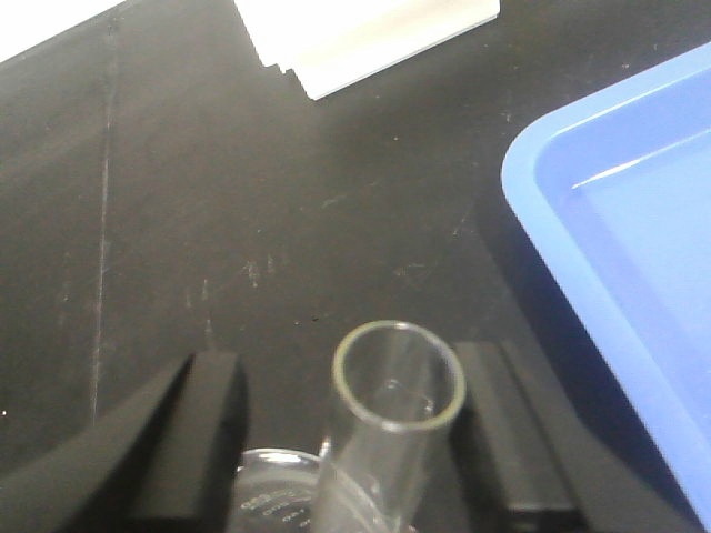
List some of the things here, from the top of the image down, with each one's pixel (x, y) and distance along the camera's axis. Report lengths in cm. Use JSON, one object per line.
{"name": "white paper", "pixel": [330, 46], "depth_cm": 30.4}
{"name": "blue plastic tray", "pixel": [611, 187], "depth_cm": 24.6}

